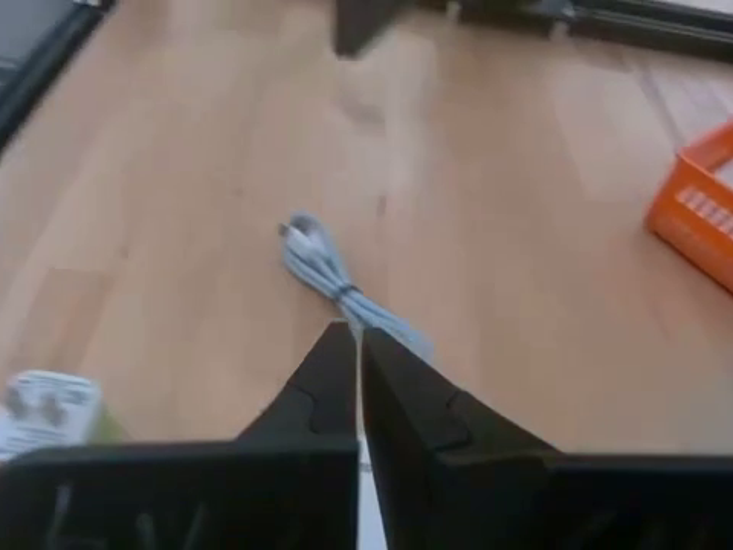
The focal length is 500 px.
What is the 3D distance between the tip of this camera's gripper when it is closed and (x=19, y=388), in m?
0.13

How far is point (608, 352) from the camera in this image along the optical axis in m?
0.28

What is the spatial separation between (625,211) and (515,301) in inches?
5.17

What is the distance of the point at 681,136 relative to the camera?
1.427 feet

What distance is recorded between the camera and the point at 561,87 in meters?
0.45

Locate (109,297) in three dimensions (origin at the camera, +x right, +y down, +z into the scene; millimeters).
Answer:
(-126, 11, 233)

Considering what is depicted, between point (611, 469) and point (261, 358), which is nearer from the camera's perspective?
point (611, 469)

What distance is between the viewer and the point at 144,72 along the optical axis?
1.141 feet

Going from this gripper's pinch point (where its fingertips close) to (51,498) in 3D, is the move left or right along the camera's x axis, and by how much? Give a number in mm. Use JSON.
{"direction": "left", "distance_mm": 24}

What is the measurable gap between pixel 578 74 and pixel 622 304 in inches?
10.41

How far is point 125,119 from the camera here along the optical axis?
31.3cm

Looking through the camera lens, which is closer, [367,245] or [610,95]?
[367,245]

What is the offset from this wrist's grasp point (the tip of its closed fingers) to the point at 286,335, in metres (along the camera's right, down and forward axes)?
(-0.040, 0.011, 0.132)

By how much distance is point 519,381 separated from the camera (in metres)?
0.26

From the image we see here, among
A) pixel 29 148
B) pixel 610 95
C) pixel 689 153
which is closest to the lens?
pixel 29 148

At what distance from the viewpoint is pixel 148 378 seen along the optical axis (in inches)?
8.39

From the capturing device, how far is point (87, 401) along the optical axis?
0.17m

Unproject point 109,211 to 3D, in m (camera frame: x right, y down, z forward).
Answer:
(-0.143, -0.035, 0.265)

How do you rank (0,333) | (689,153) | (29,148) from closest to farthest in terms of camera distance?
(0,333)
(29,148)
(689,153)

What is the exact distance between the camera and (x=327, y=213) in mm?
298

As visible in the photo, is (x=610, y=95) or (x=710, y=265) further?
(x=610, y=95)

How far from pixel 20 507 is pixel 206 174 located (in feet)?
0.93

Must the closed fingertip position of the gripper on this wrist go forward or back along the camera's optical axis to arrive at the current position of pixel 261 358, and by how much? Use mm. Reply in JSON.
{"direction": "forward", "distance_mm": 121}

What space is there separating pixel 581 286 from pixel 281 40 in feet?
0.98

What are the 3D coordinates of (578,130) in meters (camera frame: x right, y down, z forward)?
(0.166, -0.114, 0.409)

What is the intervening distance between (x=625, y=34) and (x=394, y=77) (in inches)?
10.85

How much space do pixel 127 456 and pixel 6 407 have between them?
0.542ft
